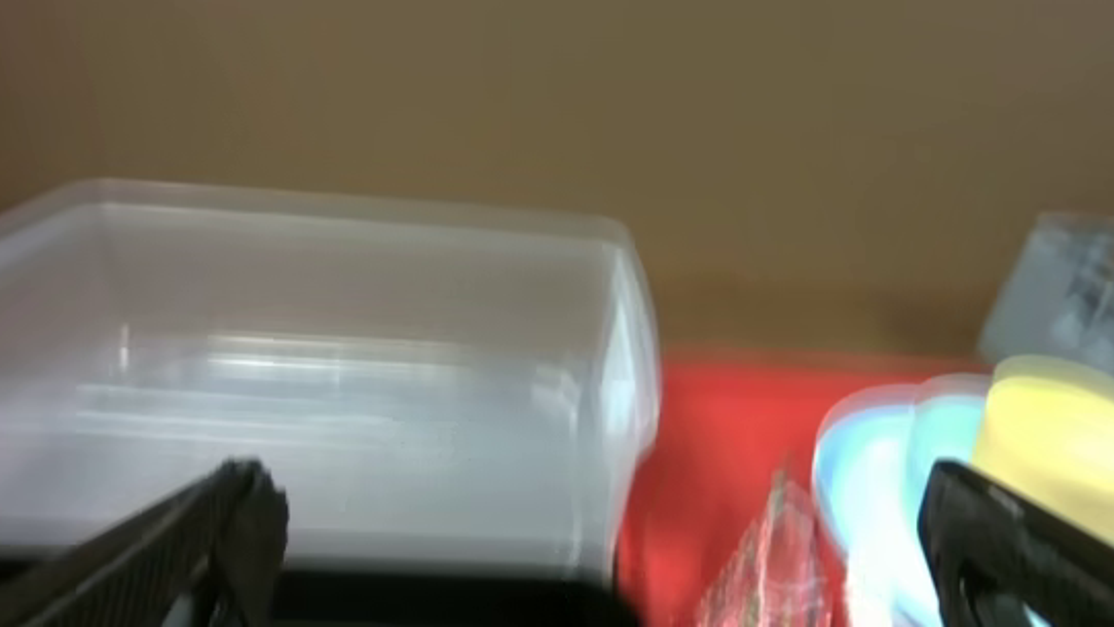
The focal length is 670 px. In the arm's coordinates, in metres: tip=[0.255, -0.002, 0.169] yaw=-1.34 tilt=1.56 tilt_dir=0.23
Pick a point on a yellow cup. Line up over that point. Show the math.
Yellow cup: at (1084, 445)
Going straight down, the gripper lands: below the image
Error right in the image ≈ 0.218 m
Error up in the image ≈ 0.147 m
Image right, in the arm's axes = (cos(yaw), sin(yaw)) = (cos(-1.34), sin(-1.34)) = (0.229, -0.973)
Image up, in the arm's axes = (-sin(yaw), cos(yaw)) = (0.973, 0.229)
Move = error right × image right + error up × image up = 0.218 × (0.229, -0.973) + 0.147 × (0.973, 0.229) = (0.193, -0.178) m
Goal = tip + move = (0.255, -0.002) + (0.193, -0.178) = (0.448, -0.180) m
Distance to move = √(0.193² + (-0.178)²) = 0.263 m
Lined up to begin with (within 0.02 m)? 0.263 ≥ 0.02, so no
